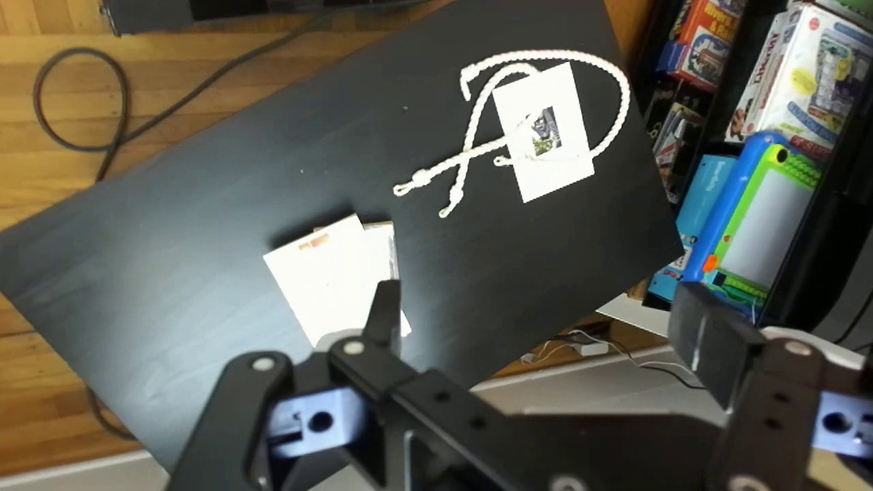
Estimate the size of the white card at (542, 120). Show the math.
Physical span ≈ 17.8 cm
Opposite edges: (530, 75), (562, 187)
Apparent span = √((562 − 530)² + (187 − 75)²) = 116 px
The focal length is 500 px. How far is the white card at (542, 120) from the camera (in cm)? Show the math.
Depth = focal length × physical span / apparent span = 500 × 17.8 / 116 = 76.7 cm
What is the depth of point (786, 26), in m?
0.961
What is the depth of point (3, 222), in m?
0.997
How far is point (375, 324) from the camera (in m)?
0.129
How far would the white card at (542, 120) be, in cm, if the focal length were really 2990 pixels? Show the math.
Depth = focal length × physical span / apparent span = 2990 × 17.8 / 116 = 458.8 cm
